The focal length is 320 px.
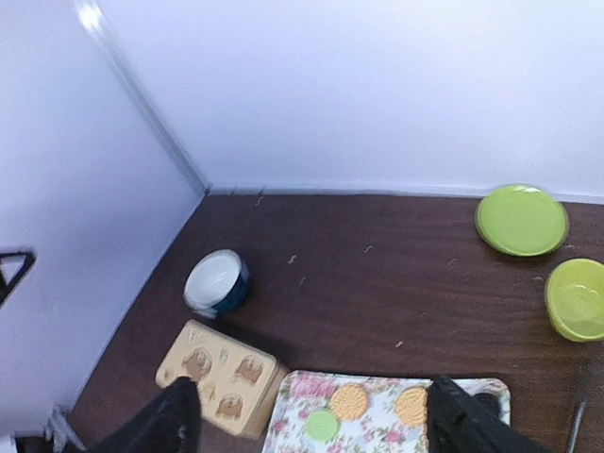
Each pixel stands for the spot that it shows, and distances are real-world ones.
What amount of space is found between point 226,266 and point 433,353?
37.3cm

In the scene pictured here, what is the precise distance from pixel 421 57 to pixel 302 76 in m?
0.204

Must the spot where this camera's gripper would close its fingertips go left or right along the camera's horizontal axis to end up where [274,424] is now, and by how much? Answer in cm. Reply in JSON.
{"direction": "left", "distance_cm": 4.6}

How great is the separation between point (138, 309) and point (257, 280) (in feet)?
0.989

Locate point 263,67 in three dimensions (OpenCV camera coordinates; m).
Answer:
(-0.077, -0.279, 0.521)

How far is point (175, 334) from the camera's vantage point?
1.790 feet

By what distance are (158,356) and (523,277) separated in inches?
24.88

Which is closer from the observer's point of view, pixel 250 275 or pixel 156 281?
pixel 250 275

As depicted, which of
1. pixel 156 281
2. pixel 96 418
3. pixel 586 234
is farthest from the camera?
pixel 156 281

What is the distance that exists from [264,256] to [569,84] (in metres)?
0.606

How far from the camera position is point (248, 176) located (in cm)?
76.2

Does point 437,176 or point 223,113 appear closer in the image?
point 437,176

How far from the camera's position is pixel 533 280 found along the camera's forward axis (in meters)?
0.382

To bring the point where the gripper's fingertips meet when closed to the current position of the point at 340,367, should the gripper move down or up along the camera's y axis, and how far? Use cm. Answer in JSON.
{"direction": "down", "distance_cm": 14.2}

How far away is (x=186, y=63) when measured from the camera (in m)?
0.565

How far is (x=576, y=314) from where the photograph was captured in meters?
0.305

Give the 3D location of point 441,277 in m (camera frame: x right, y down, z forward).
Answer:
(0.202, 0.080, 0.450)

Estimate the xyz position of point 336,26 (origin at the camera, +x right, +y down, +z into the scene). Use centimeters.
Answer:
(4.4, -29.9, 42.1)

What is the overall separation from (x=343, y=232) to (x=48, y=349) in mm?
695

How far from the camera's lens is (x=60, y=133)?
53.8 centimetres

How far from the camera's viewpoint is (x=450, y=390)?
0.251ft

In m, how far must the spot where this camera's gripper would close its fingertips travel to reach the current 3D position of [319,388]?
0.342

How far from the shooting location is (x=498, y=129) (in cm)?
43.8

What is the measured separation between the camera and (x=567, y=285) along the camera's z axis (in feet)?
1.068

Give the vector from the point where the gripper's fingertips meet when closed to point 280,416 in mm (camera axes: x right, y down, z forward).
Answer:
(-37, 205, 287)

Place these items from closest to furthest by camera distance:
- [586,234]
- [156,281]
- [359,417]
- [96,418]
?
[359,417]
[586,234]
[96,418]
[156,281]

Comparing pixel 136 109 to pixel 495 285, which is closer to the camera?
pixel 495 285
